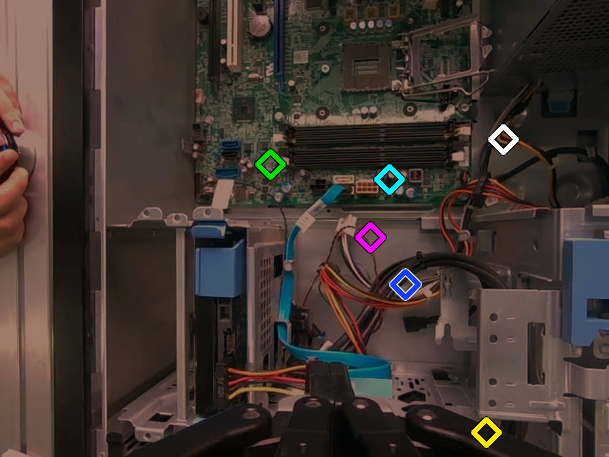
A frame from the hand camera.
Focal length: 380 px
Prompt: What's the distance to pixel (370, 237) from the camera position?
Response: 33.8 cm

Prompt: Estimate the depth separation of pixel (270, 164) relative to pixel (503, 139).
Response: 6.5 cm

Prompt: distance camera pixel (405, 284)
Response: 32.4 cm

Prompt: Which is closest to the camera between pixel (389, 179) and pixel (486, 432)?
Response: pixel (486, 432)

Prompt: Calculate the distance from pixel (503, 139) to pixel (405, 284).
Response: 13.7 cm

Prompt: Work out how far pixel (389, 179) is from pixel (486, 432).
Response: 24.7 cm

